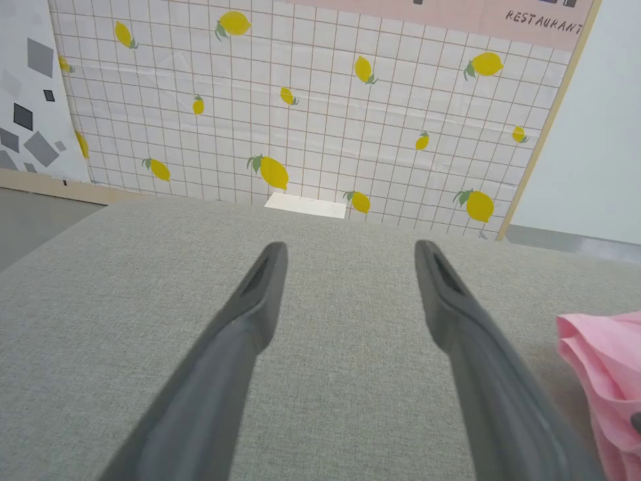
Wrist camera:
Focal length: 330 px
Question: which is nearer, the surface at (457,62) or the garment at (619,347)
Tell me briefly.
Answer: The garment at (619,347).

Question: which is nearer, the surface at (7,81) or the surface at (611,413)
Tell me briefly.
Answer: The surface at (611,413).

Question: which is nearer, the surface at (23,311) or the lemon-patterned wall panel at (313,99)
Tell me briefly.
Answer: The surface at (23,311).

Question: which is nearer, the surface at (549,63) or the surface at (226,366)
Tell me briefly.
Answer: The surface at (226,366).

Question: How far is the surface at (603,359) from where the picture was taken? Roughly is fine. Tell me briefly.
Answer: Approximately 19 cm.

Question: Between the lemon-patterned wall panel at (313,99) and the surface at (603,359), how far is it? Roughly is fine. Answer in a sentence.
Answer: I get 77 cm.

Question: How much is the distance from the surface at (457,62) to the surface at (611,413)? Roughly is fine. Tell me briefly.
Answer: About 76 cm apart.

